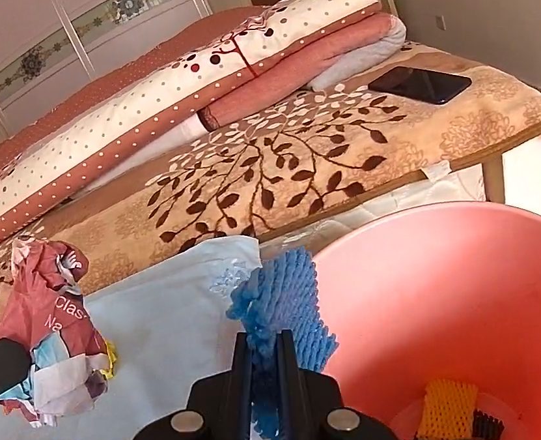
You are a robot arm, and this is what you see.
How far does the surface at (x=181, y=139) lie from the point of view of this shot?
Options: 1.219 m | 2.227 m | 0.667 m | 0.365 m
0.667 m
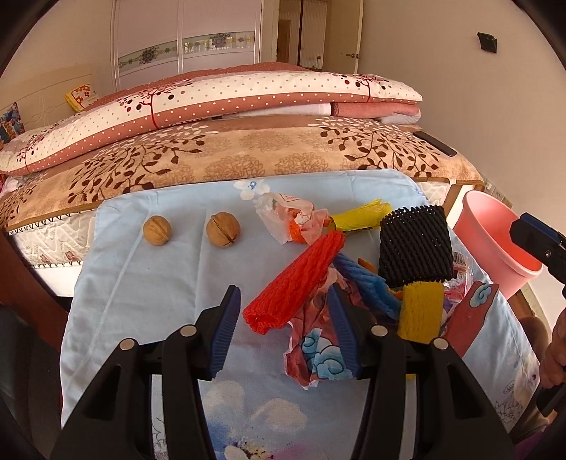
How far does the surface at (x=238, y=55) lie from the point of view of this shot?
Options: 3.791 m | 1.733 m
1.733 m
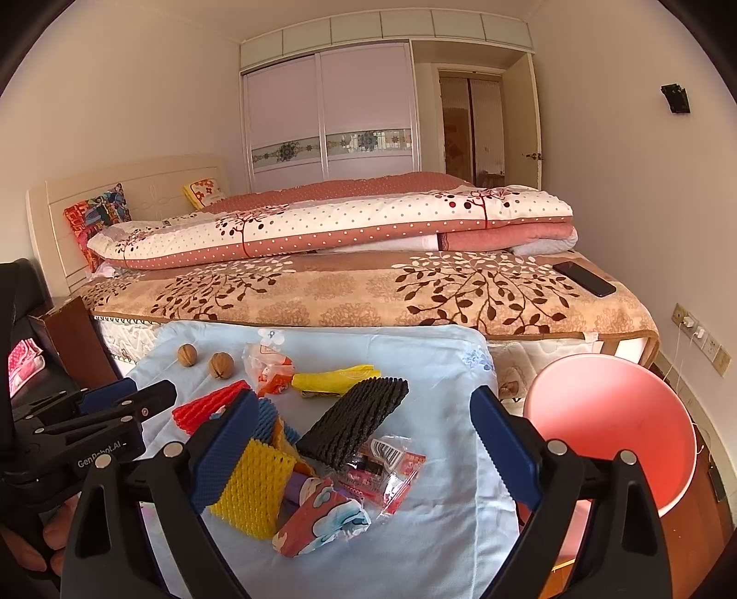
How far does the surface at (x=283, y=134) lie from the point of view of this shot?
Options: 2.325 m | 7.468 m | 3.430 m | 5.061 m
2.325 m
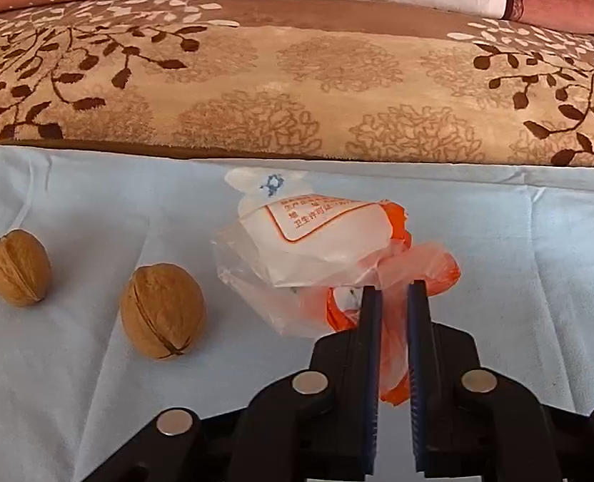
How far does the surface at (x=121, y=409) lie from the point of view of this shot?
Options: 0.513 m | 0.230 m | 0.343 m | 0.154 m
0.154 m
